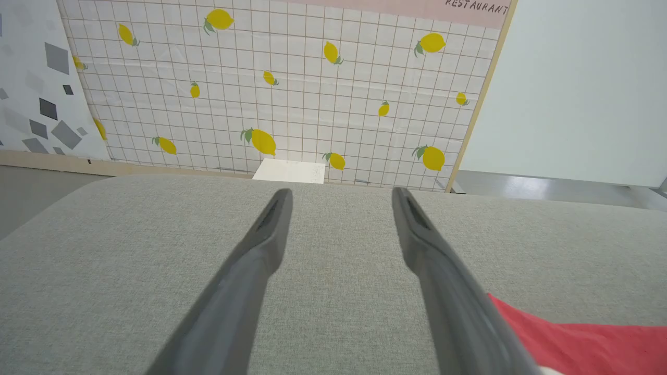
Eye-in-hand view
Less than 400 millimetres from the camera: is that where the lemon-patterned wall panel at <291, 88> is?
No.
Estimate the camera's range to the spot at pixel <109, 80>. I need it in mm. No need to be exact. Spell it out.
Seven hundred eighty-three millimetres.
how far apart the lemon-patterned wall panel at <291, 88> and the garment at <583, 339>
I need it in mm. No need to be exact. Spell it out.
Seven hundred ninety-two millimetres.
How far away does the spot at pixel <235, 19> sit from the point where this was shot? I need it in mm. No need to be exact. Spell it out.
Six hundred eighty-nine millimetres.
